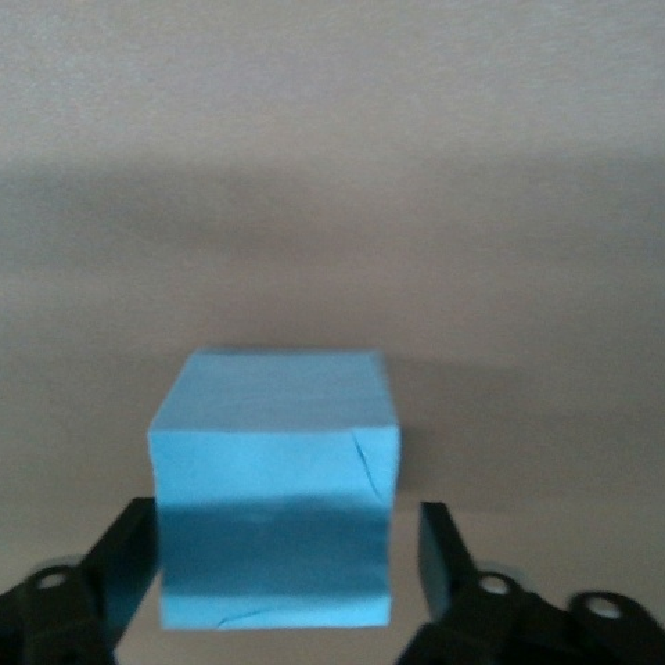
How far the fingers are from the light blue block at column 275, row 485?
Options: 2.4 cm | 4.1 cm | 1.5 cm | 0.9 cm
4.1 cm

